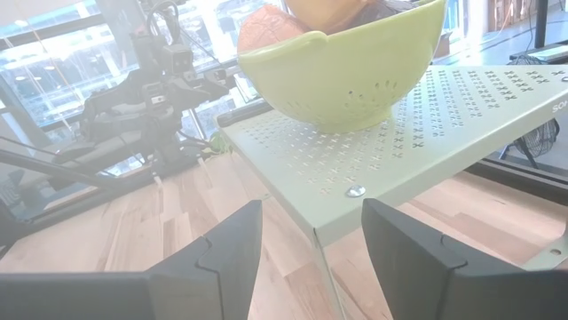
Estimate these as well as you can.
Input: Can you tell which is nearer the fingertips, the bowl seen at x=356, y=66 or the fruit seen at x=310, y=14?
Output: bowl
